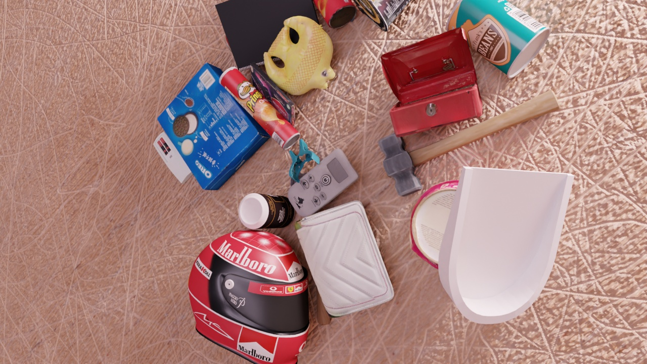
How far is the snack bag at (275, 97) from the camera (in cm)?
102.6
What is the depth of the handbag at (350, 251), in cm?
89.4
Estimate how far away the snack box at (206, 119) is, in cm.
109.6
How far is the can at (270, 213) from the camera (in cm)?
97.4
